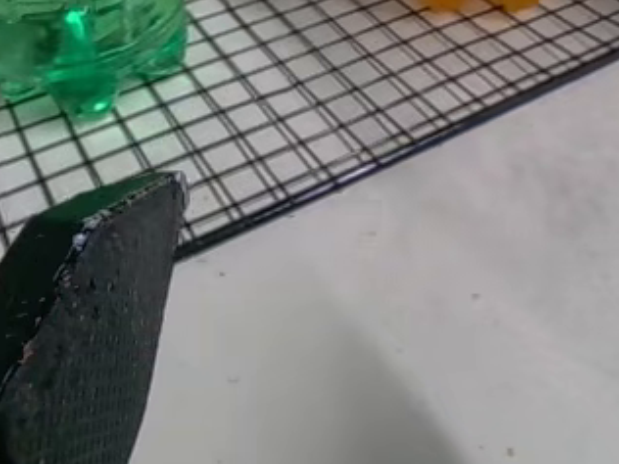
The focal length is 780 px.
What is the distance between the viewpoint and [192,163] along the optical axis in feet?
0.70

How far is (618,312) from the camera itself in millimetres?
169

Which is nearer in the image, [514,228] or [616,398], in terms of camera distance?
[616,398]

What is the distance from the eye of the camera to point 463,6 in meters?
0.25

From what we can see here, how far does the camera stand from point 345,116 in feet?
0.73

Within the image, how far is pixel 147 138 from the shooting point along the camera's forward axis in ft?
0.73

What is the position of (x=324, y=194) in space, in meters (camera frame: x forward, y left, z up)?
(0.201, -0.004, 0.010)

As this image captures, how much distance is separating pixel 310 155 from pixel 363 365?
0.07m

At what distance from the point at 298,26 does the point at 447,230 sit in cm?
10.2

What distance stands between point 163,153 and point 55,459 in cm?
15.5

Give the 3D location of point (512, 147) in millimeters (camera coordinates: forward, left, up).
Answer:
(206, -55, 23)

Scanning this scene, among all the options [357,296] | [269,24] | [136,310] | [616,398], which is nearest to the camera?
[136,310]

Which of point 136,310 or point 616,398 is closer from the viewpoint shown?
point 136,310

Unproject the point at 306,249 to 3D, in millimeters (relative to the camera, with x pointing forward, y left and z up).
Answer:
(189, 1, -4)

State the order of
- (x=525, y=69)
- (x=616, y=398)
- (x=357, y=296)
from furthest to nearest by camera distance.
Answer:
1. (x=525, y=69)
2. (x=357, y=296)
3. (x=616, y=398)

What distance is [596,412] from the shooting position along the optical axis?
0.506 feet

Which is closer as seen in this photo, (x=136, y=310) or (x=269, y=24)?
(x=136, y=310)

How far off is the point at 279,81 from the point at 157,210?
0.15 metres

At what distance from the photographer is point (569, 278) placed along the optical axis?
0.18m

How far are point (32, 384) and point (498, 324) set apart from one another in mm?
122

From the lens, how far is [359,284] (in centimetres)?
18.1

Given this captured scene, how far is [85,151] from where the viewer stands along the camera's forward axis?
0.22 m

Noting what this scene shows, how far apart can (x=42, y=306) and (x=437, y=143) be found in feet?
0.51
